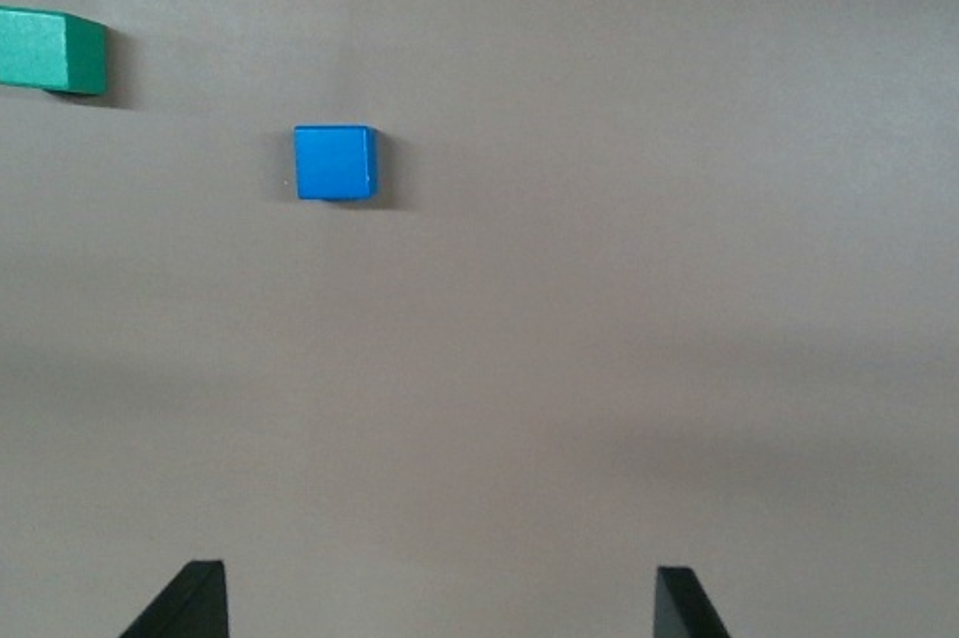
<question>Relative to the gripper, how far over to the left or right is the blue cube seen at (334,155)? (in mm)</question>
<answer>Left: 97 millimeters.</answer>
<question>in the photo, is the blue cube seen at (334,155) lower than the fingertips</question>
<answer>No.</answer>
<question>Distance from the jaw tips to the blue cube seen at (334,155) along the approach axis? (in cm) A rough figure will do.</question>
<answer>36 centimeters.</answer>
